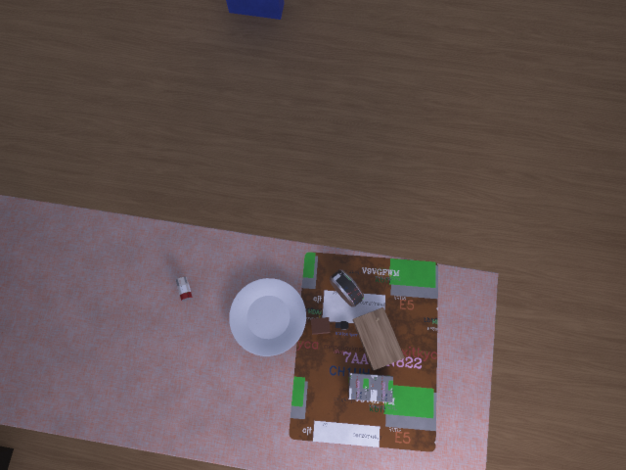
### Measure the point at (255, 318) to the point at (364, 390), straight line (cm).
28.5 cm

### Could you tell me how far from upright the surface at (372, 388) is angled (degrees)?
90 degrees

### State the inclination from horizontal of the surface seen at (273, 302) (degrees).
1 degree

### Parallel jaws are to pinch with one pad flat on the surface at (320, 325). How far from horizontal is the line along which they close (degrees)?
90 degrees

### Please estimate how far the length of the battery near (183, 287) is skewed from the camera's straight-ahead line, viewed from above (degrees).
17 degrees

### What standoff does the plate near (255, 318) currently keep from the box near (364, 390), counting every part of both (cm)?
13.1 cm

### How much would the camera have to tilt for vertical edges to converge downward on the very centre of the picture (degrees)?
15 degrees

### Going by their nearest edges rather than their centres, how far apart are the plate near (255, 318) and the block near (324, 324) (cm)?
1.1 cm

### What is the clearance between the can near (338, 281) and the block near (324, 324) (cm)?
5.4 cm

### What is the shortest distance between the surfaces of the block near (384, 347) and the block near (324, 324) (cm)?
5.4 cm

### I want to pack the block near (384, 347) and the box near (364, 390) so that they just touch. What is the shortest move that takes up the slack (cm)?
0.9 cm

